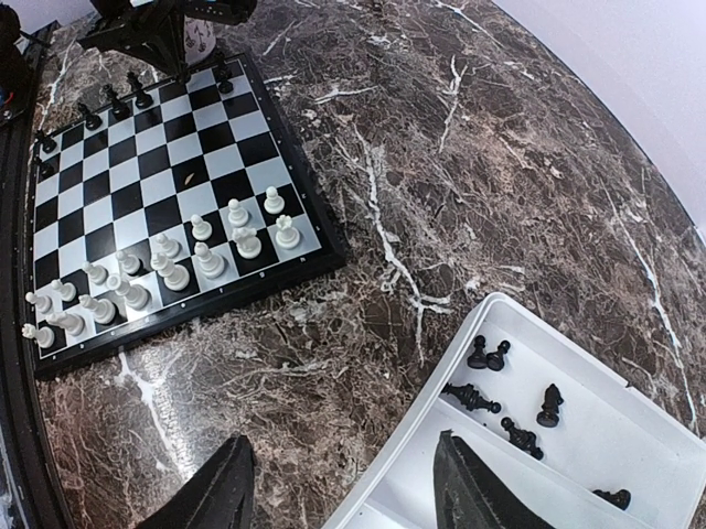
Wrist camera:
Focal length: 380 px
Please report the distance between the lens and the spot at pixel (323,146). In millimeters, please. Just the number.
338
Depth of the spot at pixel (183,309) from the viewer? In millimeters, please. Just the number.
258
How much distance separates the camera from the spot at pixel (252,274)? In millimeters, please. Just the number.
270
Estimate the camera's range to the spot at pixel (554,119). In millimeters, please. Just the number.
367
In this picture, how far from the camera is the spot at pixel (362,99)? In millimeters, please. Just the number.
364
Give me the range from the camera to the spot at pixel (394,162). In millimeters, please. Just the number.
332
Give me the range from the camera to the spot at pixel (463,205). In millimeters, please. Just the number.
316
